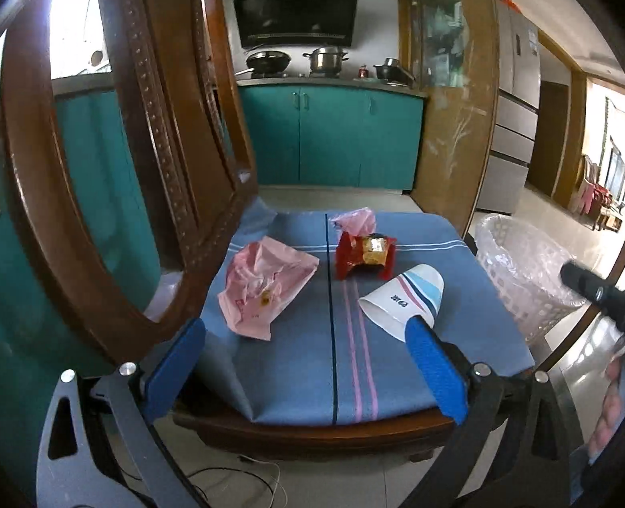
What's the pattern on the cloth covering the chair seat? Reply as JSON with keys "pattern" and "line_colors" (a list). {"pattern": "stripes", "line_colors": ["black", "pink", "white"]}
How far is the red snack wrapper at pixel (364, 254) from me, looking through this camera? The depth is 13.3 in.
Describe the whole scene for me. A wooden chair with a cloth-covered seat holds a paper cup and some crumpled wrappers, with the gripper's blue-padded jaws in front. Behind it is a kitchen area with teal cabinets and pots and pans on the counter. A white lattice bin with a clear plastic liner stands to the right, on a shiny tiled floor.
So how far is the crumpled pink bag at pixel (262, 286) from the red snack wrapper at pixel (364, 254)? I'd say 5.9 in.
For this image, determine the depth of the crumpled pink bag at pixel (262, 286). Looks like 10.6 in.
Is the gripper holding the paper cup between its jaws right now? No, the jaws are open.
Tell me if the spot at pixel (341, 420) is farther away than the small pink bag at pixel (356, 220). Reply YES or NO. NO
